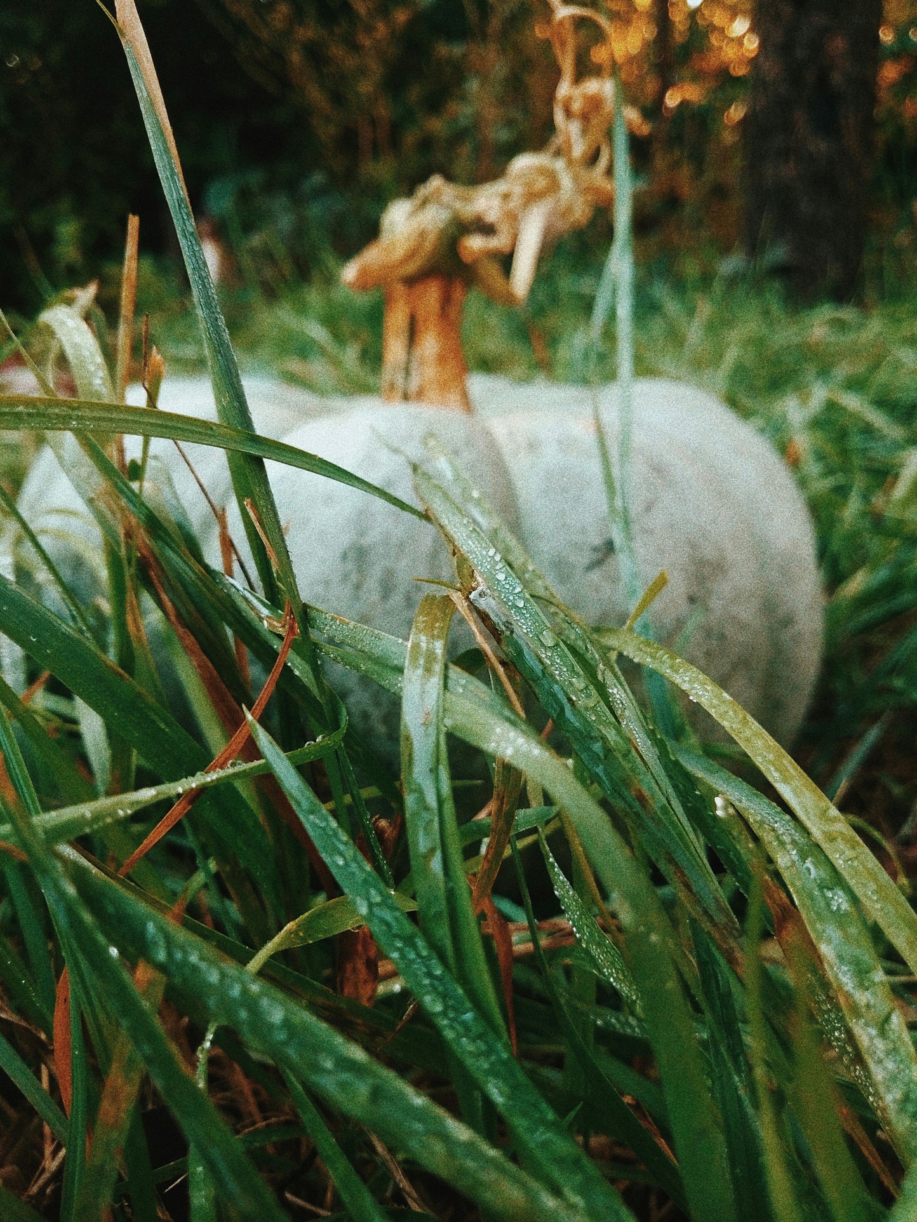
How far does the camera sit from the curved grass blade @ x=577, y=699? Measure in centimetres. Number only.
24.3
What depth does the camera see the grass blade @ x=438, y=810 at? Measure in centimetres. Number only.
21.6
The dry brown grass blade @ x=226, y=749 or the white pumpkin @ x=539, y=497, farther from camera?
white pumpkin
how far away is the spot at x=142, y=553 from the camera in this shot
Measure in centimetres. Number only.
28.7
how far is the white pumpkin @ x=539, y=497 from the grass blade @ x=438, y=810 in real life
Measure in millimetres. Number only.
242
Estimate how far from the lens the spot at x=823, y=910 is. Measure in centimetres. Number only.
22.1
